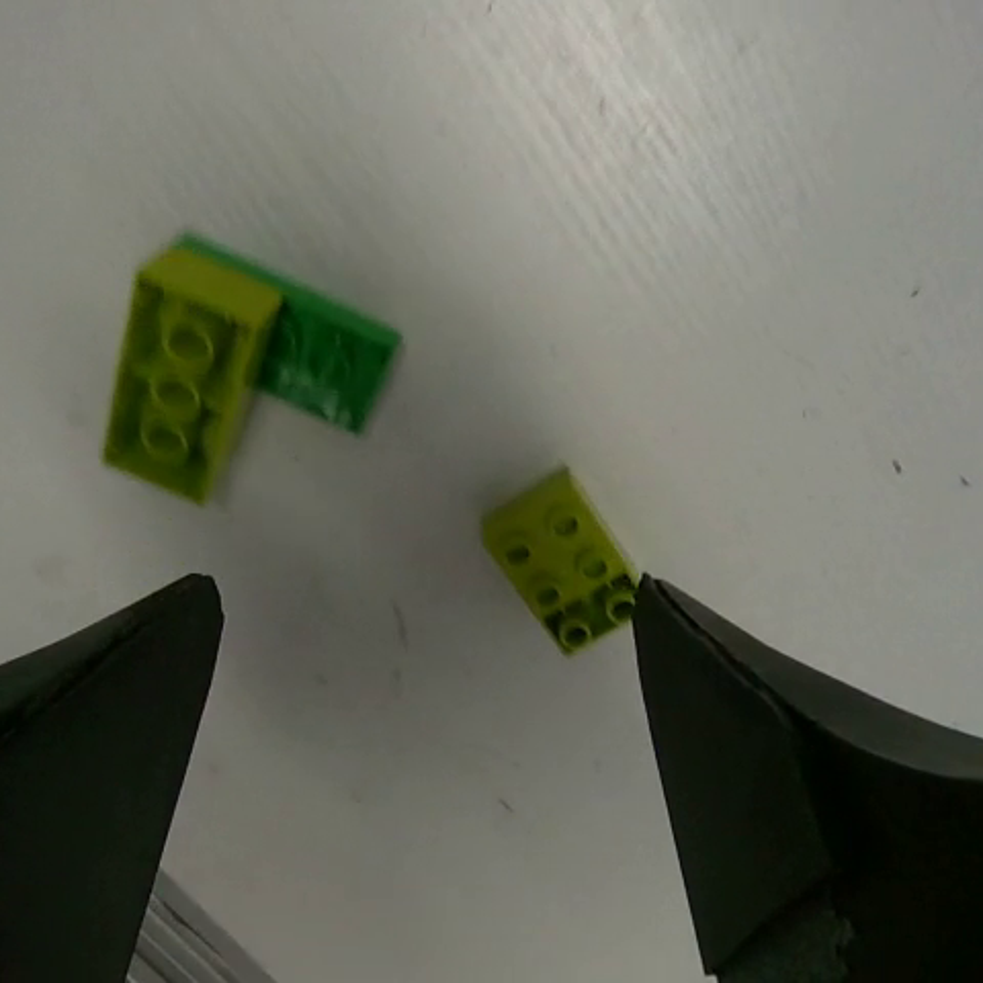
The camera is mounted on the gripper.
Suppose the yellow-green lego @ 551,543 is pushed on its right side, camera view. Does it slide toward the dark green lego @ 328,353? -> Yes
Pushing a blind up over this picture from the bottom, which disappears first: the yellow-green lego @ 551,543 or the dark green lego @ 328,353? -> The yellow-green lego
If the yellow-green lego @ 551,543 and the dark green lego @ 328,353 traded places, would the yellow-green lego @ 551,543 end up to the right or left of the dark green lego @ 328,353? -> Left
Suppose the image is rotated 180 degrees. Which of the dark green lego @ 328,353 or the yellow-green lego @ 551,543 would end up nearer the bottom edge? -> The dark green lego
